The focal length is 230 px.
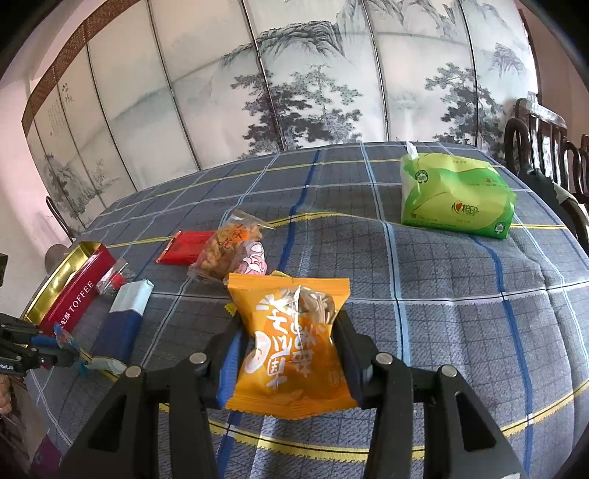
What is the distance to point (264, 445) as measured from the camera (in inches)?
3.88

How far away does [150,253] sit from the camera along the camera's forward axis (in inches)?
11.90

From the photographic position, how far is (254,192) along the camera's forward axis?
1.221 ft

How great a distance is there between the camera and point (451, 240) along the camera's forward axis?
174mm

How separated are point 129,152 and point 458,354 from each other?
156.7cm

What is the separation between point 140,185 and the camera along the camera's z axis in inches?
45.94

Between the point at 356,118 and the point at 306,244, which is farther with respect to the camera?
the point at 356,118

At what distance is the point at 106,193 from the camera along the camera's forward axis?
122.6 cm

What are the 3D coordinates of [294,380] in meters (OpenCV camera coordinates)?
(0.002, 0.054, 0.088)

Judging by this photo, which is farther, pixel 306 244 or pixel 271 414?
pixel 306 244

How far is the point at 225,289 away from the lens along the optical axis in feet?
0.689

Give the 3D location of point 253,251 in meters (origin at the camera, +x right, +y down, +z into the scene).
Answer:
(-0.032, -0.003, 0.196)

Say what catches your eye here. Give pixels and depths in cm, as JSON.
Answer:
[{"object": "orange snack bag", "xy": [291, 343], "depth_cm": 9.5}, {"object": "grey plaid cloth", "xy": [442, 295], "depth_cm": 14.9}, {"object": "green tissue pack", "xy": [457, 199], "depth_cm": 17.4}]

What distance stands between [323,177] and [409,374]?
0.346 m

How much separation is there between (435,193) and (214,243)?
23.1cm

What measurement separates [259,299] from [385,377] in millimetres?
66

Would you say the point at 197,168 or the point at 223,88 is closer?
the point at 223,88

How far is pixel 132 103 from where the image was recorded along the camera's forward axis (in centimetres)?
81.4
